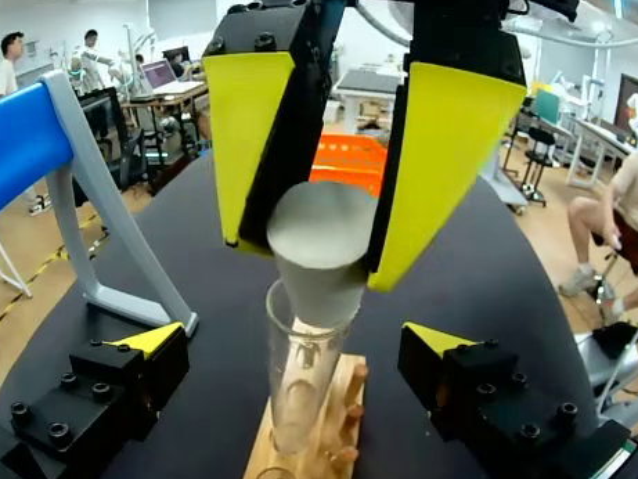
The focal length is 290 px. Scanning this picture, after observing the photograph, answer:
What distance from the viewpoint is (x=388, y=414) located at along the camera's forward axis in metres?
0.23

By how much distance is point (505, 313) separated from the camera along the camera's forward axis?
312 mm

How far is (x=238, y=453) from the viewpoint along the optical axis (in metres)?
0.19

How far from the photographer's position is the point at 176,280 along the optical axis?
33.8 cm

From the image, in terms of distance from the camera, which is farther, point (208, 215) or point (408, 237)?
point (208, 215)

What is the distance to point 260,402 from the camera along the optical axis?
23.0 centimetres

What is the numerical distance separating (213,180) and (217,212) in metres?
0.12

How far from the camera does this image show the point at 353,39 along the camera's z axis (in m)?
4.08

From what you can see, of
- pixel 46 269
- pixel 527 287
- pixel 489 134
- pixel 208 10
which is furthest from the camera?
pixel 208 10

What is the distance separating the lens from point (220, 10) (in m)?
3.95

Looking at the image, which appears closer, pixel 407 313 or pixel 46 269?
pixel 407 313

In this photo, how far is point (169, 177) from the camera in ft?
7.07

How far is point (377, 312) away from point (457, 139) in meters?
0.27

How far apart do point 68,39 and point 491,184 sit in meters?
5.97

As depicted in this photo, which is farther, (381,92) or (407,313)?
(381,92)

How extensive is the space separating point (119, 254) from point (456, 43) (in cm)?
45.8

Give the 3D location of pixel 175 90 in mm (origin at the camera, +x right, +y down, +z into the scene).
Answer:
(-963, -1008, 1636)

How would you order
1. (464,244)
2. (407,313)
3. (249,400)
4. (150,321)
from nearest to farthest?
1. (249,400)
2. (150,321)
3. (407,313)
4. (464,244)

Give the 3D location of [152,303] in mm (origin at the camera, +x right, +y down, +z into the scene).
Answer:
(-185, 76, 289)

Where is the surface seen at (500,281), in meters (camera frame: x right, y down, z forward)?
(0.256, 0.063, 0.356)

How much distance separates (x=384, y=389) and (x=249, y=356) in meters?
0.13

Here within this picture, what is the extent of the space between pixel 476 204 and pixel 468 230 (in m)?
0.10

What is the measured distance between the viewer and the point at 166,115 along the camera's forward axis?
8.017ft
